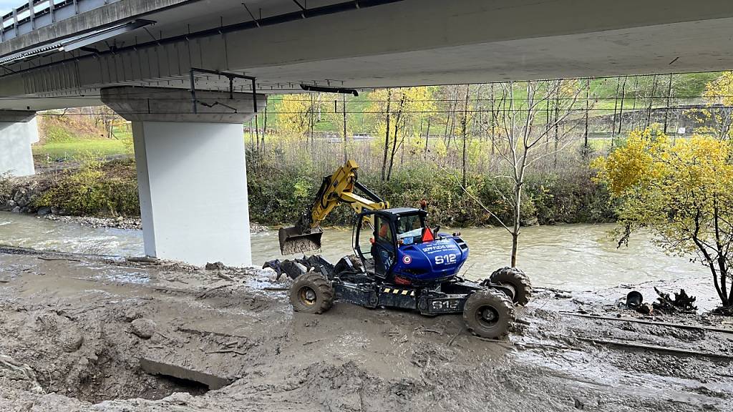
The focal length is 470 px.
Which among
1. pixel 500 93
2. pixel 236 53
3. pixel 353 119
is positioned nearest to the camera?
pixel 236 53

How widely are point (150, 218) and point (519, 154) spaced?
854 inches

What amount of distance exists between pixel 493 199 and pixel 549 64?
66.7 feet

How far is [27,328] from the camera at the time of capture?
8.70 meters

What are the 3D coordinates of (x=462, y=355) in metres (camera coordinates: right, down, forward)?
(1.54, 2.41, 7.64)

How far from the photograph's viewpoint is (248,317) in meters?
9.49

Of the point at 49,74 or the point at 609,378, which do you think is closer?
the point at 609,378

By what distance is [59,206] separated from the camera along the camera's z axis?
30.5 meters

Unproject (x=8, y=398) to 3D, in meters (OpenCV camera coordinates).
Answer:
(-4.49, 2.42, 5.93)

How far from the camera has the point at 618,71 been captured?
9.96 metres

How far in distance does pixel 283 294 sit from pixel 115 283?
15.4 feet

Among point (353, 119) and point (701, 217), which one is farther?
point (353, 119)

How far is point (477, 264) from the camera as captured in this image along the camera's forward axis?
1970 centimetres

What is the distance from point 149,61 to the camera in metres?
12.0

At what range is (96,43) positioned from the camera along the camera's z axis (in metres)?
12.7

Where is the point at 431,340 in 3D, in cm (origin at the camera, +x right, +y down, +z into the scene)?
(112, 230, 812)

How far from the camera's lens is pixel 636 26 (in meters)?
6.05

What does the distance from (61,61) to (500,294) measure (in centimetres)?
1464

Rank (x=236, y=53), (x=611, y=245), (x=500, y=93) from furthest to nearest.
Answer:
(x=500, y=93) → (x=611, y=245) → (x=236, y=53)

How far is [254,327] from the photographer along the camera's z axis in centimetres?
902

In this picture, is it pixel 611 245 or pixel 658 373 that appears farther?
pixel 611 245

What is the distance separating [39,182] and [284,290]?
29675 millimetres

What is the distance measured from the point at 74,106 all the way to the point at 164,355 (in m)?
22.4
